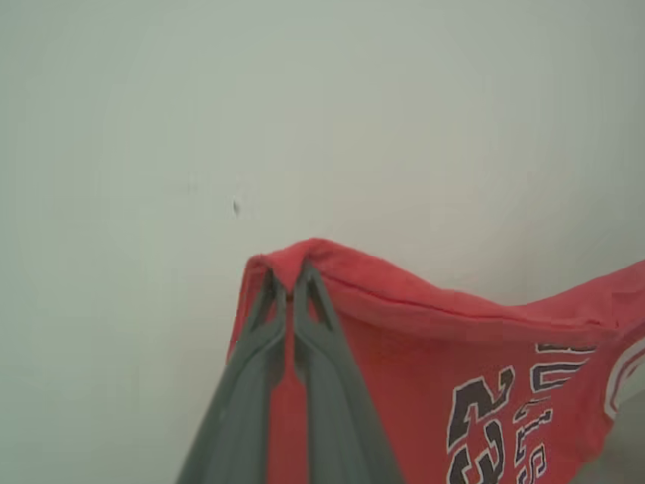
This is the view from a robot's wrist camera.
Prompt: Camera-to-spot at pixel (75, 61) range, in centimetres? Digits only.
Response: 20.4

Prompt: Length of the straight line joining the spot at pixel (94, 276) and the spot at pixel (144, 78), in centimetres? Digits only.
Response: 13.2

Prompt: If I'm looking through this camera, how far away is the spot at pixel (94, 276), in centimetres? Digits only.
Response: 22.7

